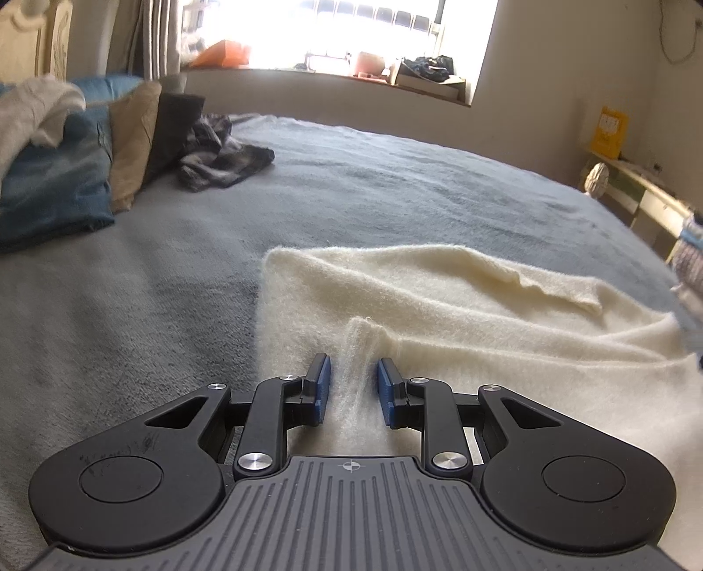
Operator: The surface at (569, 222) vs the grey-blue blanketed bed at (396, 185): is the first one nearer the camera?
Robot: Nope.
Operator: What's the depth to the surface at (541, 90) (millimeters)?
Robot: About 1269 mm.
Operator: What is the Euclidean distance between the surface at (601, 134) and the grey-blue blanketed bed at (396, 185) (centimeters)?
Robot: 163.0 cm
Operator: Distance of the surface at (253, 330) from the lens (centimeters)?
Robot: Roughly 19.8 cm.
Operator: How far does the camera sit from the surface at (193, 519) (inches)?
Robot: Roughly 1.7 in.
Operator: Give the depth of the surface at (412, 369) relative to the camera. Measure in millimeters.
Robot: It's 163 mm away.
